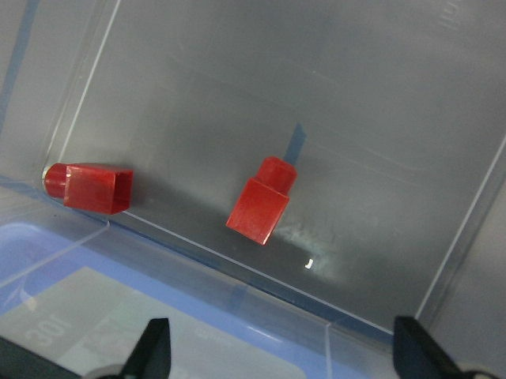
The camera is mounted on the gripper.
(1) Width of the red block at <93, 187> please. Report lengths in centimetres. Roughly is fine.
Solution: 3
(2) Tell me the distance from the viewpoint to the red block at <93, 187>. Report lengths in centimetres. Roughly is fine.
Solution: 26
